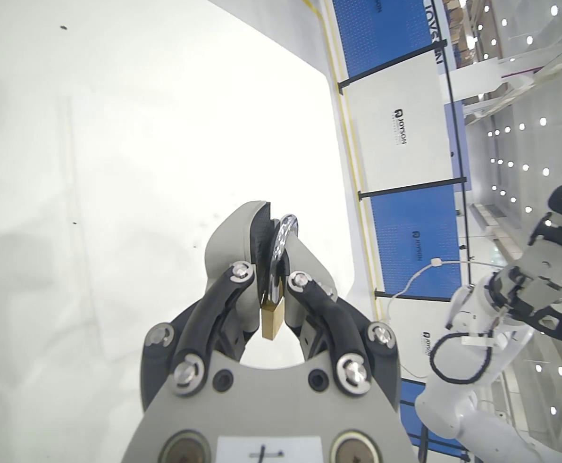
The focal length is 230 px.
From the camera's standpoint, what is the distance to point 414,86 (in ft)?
7.711

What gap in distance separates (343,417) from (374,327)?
0.031 meters

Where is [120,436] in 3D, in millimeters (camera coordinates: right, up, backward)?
(-131, -168, -171)

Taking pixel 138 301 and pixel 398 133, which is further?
pixel 398 133

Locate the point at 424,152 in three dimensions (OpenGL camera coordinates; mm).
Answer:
(1640, 898, -2513)

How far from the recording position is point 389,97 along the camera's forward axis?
8.233 ft

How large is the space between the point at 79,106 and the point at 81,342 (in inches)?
6.77

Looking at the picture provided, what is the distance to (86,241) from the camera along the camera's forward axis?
0.157 meters

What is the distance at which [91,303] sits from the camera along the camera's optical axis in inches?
6.26

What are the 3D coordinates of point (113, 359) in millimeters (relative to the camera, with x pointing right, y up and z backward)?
(-132, -101, -170)

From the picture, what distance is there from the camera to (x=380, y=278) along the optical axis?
10.828 ft

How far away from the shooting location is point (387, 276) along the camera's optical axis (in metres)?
3.228

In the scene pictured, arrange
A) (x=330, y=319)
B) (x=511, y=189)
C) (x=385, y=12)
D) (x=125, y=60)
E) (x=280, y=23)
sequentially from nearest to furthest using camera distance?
(x=330, y=319) < (x=125, y=60) < (x=280, y=23) < (x=385, y=12) < (x=511, y=189)

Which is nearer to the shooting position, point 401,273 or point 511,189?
point 401,273

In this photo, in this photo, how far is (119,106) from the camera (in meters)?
0.174

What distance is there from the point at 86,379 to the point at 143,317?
56 mm

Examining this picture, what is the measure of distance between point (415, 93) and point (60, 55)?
3.090 m

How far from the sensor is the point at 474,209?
5308 millimetres

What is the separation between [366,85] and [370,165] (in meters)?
0.937

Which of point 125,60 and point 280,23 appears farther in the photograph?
point 280,23

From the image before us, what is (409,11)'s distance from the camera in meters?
2.120

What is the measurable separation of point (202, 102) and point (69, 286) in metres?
0.216

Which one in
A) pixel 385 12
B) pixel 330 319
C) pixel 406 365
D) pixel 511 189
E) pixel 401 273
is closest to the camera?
pixel 330 319
